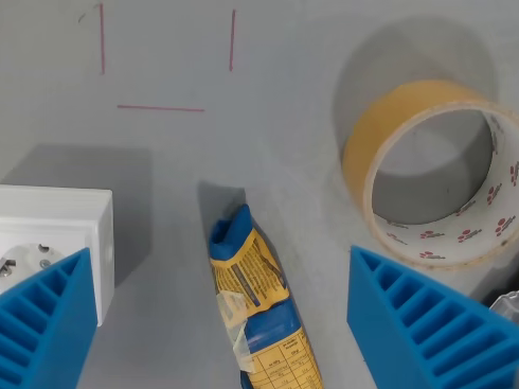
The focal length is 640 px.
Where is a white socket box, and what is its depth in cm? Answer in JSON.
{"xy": [47, 244], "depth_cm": 31.9}
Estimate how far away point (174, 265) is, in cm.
37.5
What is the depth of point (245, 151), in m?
0.345
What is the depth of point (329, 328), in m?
0.396
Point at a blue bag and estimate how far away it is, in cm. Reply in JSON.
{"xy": [264, 334], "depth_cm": 36.9}
